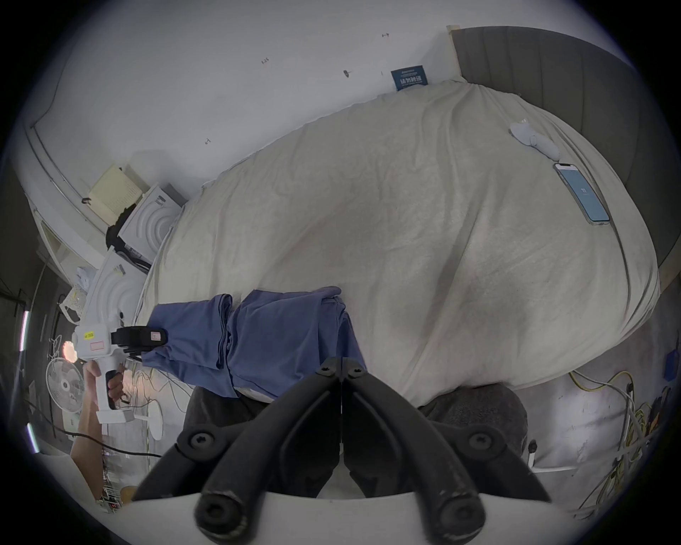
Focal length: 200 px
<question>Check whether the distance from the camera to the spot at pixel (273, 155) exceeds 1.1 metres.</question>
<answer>No.</answer>
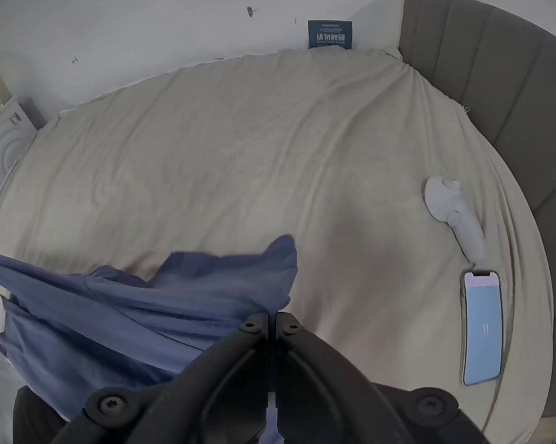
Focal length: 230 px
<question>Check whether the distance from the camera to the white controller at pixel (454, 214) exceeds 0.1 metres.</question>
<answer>Yes.</answer>
